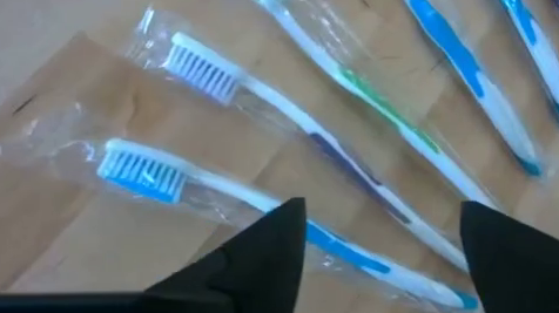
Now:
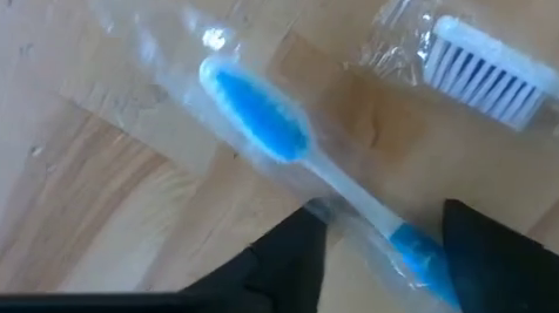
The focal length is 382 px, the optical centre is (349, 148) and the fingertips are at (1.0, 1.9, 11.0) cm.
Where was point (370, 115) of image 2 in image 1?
[133, 92]
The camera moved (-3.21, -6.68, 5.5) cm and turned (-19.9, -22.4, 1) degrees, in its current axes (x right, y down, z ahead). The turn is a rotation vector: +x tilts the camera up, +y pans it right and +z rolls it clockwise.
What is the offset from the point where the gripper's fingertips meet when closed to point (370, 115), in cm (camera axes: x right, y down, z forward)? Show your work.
Same point in image 1: (133, 92)
Lens distortion: small
Without the rotation = (133, 92) rotated by (19.9, 22.4, -1) degrees = (288, -38)
Parallax in y = -38 - 115 = -153 px
Pixels from centre = -38 - 148 = -186 px
Depth = (focal length * move down - pixels from centre * move ahead) / parallax = (382 * (-6.68) - (-186) * 5.5) / (-153) = (-2551.76 - (-1023)) / (-153) = -1528.76 / (-153) = 10.0 cm
Right of the camera = (x - centre x) * depth / focal length = (370 - 349) * 10.0 / 382 = 0.5 cm
Down from the camera = (y - centre y) * depth / focal length = (115 - 148) * 10.0 / 382 = -0.9 cm
From the fingertips = (right, down, depth) - fingertips = (0.5, -0.9, 10.0) - (1.0, 1.9, 11.0) = (-0.5, -2.8, -1.0) cm
Between the fingers? no
